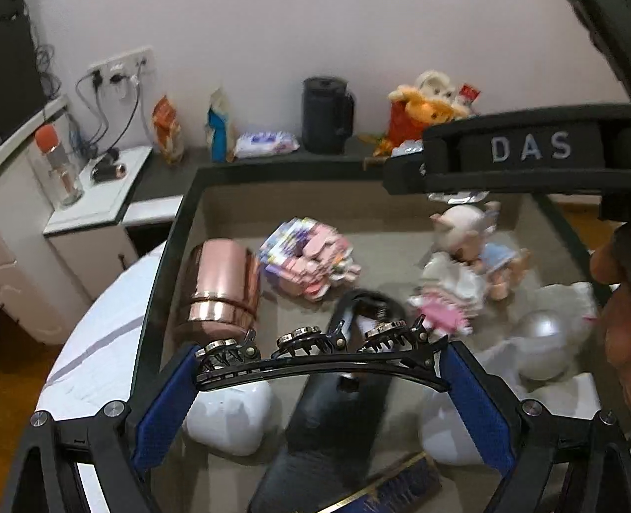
(1) how much further is point (261,324) than the silver ball near (544,345) from the cam
[metres] Leave out the unit.
Solution: 0.053
(2) Which has the larger distance to the camera, the doll near (472,250) or the black case near (328,429)?
Solution: doll
(3) Is the long black hair clip near (328,363) more distant from the camera than 0.06 m? (Y/N)
Solution: Y
(4) Work out how far the dark-rimmed box near (169,250) is from the camera's viewpoint. [metres] Leave out the unit.
Solution: 0.150
(5) Give me the range from the camera to the copper cup near (224,290). [metres] Leave out the unit.
Solution: 0.147
(6) What's the range from the camera to point (529,262)? [metres] Leave out the unit.
Solution: 0.221
(7) If you stretched a string from the silver ball near (544,345) straight to the dark-rimmed box near (169,250), how long would it be? [metres] Leave out the unit.
Solution: 0.210
